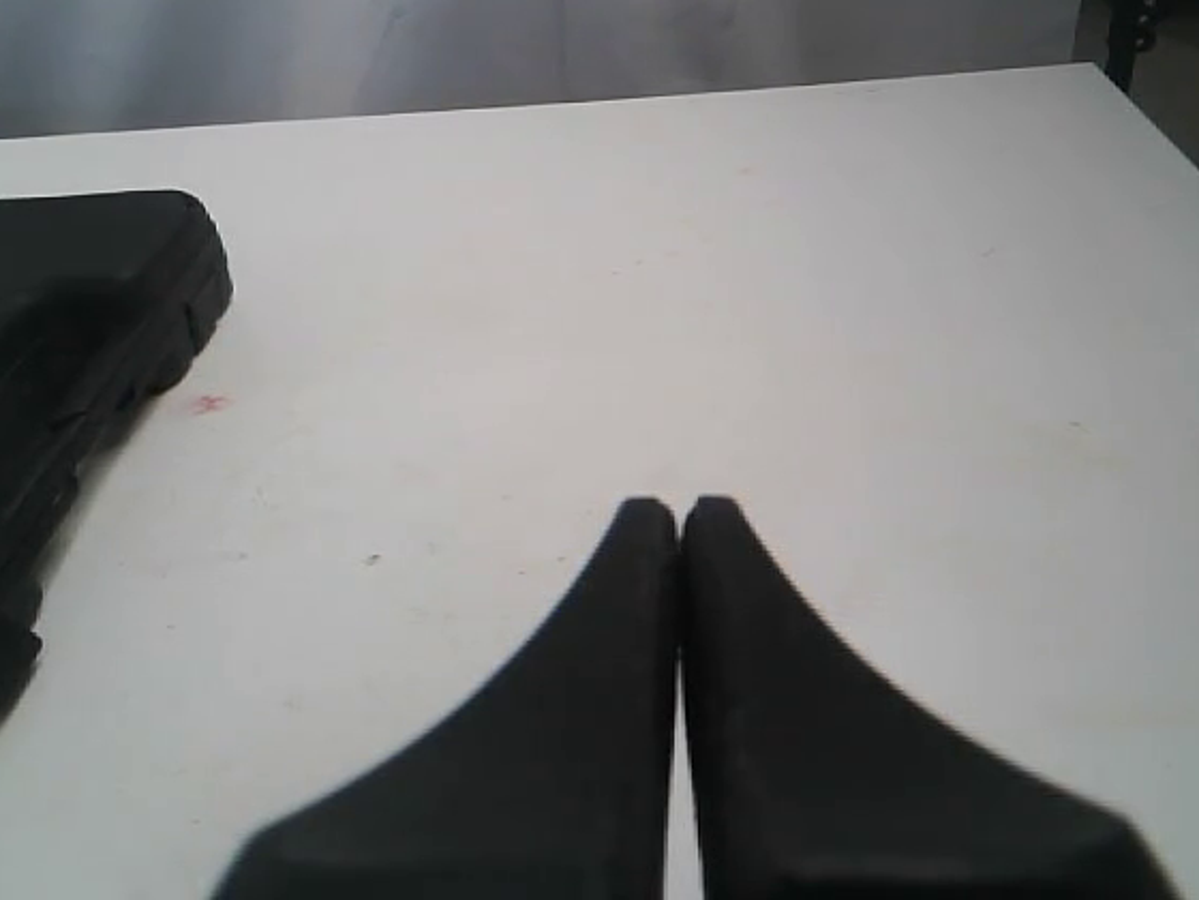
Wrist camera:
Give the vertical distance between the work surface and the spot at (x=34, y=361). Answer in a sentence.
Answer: The spot at (x=34, y=361) is 0.035 metres above the work surface.
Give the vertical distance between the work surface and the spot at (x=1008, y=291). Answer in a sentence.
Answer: Measured up from the work surface, the spot at (x=1008, y=291) is at 0.000 metres.
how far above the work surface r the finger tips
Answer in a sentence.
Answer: The fingertips are 0.170 metres off the work surface.
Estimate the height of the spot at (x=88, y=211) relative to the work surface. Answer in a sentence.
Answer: The spot at (x=88, y=211) is 0.056 metres above the work surface.
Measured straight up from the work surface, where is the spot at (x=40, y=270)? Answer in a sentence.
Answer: Relative to the work surface, the height of the spot at (x=40, y=270) is 0.055 metres.
